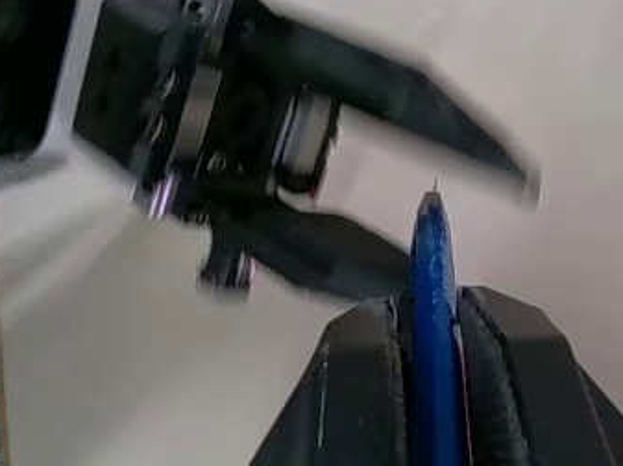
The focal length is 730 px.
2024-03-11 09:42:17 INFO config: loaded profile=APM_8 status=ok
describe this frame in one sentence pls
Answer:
A gripper at the bottom holds a slim blue pointed object upright in the frame, near the open jaws of a second black gripper, against a pale background.
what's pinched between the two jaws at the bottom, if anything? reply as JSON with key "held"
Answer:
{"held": "slim blue object with a pointed tip"}
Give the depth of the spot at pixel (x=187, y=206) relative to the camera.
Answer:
17.5 centimeters
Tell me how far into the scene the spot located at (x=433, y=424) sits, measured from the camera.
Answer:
7.1 centimeters
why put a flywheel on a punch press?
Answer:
It stores rotational energy between strokes so a smaller motor can deliver the brief high force of each punch.
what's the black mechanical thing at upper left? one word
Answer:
Gripper
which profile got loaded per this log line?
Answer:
Profile APM_8
